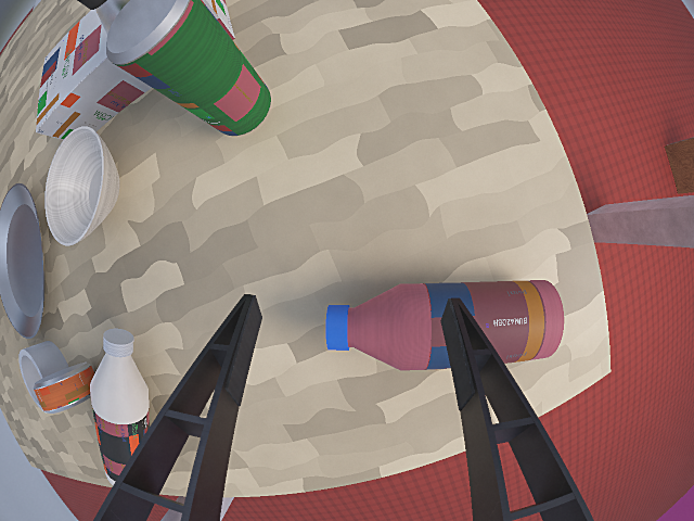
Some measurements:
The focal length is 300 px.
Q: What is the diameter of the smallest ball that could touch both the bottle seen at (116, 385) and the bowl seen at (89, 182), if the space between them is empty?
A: Roughly 83 mm.
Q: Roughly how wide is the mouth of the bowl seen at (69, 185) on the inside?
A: Roughly 107 mm.
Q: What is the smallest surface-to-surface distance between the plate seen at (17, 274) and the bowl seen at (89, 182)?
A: Roughly 72 mm.
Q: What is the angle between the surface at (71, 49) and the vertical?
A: Roughly 90 deg.
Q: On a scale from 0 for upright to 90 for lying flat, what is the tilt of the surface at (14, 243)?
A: Roughly 90 deg.
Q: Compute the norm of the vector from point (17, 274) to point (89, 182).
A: Roughly 247 mm.
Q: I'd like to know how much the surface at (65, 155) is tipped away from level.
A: Roughly 65 deg.
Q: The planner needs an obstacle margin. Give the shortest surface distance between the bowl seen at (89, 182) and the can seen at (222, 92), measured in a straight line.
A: Roughly 92 mm.
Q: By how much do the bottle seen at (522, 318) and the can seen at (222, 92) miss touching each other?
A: Roughly 144 mm.
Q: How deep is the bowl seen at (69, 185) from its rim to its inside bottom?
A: Roughly 45 mm.
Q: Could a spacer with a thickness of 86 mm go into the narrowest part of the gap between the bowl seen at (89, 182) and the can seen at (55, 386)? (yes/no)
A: Yes.
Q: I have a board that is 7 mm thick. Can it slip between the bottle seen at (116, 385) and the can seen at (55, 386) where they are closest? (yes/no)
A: Yes.
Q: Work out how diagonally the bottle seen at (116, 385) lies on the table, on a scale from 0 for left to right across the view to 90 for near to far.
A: Roughly 73 deg.
